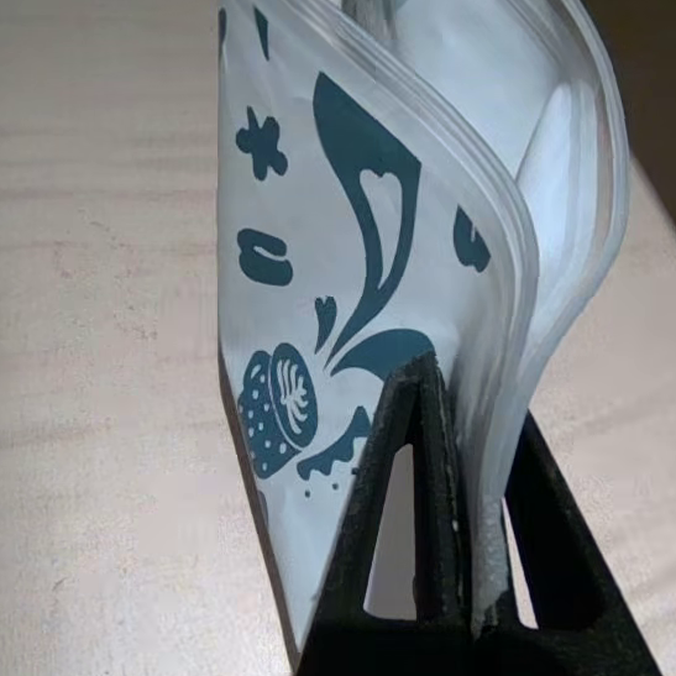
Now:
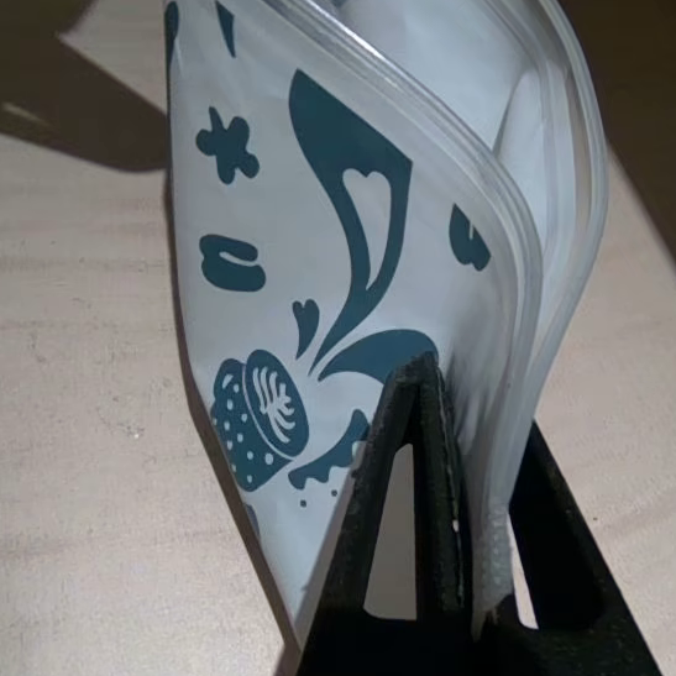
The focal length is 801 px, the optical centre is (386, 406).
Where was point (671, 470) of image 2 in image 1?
[648, 377]
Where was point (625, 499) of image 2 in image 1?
[603, 402]
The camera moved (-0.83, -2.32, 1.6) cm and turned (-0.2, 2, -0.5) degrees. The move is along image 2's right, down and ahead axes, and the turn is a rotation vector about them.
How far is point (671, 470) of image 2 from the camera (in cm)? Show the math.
Match in image 1: (648, 377)
Lens distortion: small
With the camera's turn undone = (648, 377) rotated by (0.2, -2, 0.5) degrees = (618, 377)
Disparity in y = 377 − 470 = -93 px
Pixels from centre = 377 − 406 = -29 px
Depth = (focal length × move down − pixels from centre × move ahead) ÷ disparity = (801 × (-2.32) − (-29) × 1.6) ÷ (-93) = (-1858.32 − (-46.4)) ÷ (-93) = -1811.92 ÷ (-93) = 19.5 cm
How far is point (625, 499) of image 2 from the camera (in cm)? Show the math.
Match in image 1: (603, 402)
Lens distortion: small
With the camera's turn undone = (603, 402) rotated by (0.2, -2, 0.5) degrees = (573, 401)
Disparity in y = 401 − 499 = -98 px
Pixels from centre = 401 − 406 = -5 px
Depth = (focal length × move down − pixels from centre × move ahead) ÷ disparity = (801 × (-2.32) − (-5) × 1.6) ÷ (-98) = (-1858.32 − (-8)) ÷ (-98) = -1850.32 ÷ (-98) = 18.9 cm
